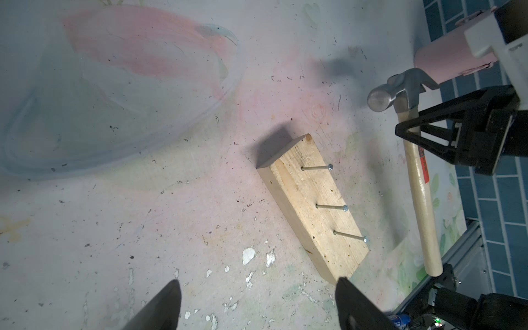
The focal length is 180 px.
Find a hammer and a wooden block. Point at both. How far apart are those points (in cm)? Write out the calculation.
Hammer: pixel (398, 93), depth ≈ 23.3 cm
Wooden block: pixel (299, 189), depth ≈ 24.1 cm
Difference in the image plane ≈ 16.8 cm
Depth difference = 24.1 - 23.3 = 0.8 cm
Straight-line distance = sqrt(difference in the image plane^2 + depth difference^2) = sqrt(16.8^2 + 0.8^2) = 16.8 cm
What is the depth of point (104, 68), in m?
0.191
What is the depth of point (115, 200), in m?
0.192
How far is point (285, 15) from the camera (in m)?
0.288
